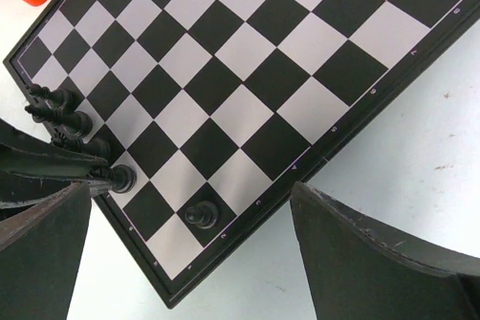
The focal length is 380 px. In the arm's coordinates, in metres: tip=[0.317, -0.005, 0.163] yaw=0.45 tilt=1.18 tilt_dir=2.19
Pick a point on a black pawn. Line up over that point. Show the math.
Black pawn: at (202, 215)
Where the gripper would land: (260, 214)
Offset right in the picture ≈ -0.037 m
Offset up in the picture ≈ -0.001 m
Picture right, in the arm's axes = (cos(yaw), sin(yaw)) = (cos(0.45), sin(0.45)) = (0.900, 0.435)
Picture up, in the arm's axes = (-sin(yaw), cos(yaw)) = (-0.435, 0.900)
Move = offset right × picture right + offset up × picture up = -0.037 × (0.900, 0.435) + (-0.001) × (-0.435, 0.900) = (-0.033, -0.017) m
New position = tip + move = (0.317, -0.005) + (-0.033, -0.017) = (0.284, -0.022) m
Distance to move = √((-0.033)² + (-0.017)²) = 0.037 m
Already lined up (within 0.02 m)? 0.037 ≥ 0.02, so no
